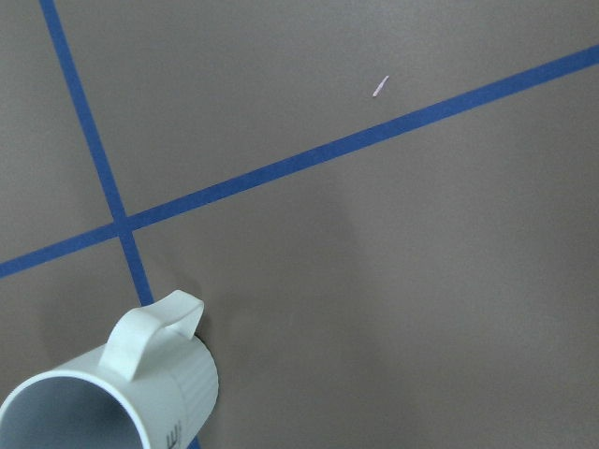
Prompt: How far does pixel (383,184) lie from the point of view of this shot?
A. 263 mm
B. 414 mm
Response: A

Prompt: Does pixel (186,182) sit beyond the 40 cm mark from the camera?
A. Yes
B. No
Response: B

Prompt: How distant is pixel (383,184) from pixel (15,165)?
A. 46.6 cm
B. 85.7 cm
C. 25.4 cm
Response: C

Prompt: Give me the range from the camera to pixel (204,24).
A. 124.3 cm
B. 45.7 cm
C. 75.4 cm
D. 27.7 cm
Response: D

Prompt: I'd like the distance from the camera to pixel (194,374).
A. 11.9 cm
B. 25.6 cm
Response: B

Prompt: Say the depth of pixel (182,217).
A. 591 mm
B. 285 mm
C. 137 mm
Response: B

